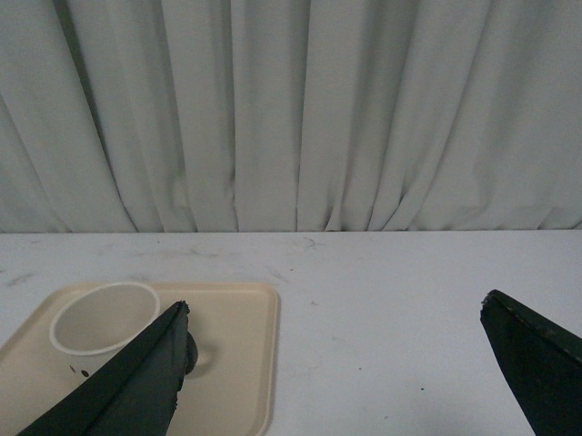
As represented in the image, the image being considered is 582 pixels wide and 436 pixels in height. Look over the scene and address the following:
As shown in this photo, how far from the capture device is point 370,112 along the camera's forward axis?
0.507 meters

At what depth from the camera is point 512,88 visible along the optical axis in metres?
0.481

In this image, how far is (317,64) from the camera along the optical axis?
0.450 m

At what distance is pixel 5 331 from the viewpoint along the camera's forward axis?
43.9 cm

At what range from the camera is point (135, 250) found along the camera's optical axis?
1.928 feet

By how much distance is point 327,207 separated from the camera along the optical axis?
59.2cm

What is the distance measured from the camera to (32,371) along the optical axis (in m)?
0.380

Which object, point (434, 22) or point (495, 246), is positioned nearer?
point (434, 22)

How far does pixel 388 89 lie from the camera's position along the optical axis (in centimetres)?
49.1

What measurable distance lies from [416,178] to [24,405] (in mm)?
548

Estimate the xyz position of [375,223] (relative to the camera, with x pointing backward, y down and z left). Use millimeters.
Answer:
(-619, 3, -143)

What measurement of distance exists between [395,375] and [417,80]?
35.5cm

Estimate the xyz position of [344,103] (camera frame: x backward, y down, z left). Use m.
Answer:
(-0.472, -0.156, -0.069)

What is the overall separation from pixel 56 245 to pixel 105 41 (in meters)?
0.348

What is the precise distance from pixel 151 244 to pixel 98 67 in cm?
27.5

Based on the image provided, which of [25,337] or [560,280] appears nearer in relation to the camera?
[25,337]

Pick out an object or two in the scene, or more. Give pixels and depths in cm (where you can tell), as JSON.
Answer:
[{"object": "handle", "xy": [188, 355]}, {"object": "mug", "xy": [95, 322], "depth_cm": 38.1}, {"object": "plate", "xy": [241, 364], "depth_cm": 38.8}]

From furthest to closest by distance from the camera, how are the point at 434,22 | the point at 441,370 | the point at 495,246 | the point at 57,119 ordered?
the point at 495,246 → the point at 57,119 → the point at 434,22 → the point at 441,370
